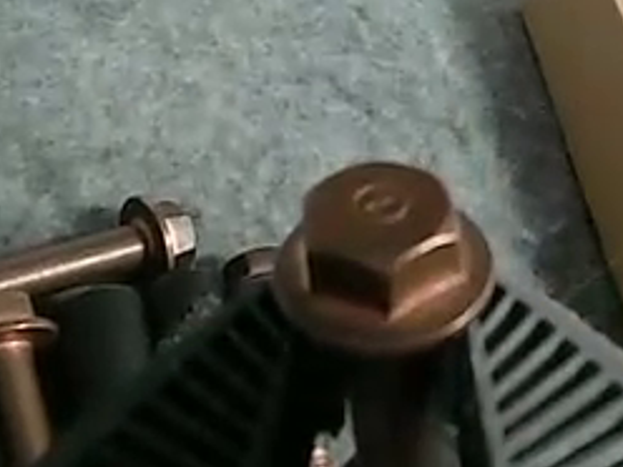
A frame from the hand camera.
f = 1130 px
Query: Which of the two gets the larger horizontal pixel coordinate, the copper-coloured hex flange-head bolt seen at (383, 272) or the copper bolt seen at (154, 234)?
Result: The copper-coloured hex flange-head bolt.
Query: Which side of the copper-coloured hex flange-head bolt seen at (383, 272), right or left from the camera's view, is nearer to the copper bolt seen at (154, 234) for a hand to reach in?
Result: Left.
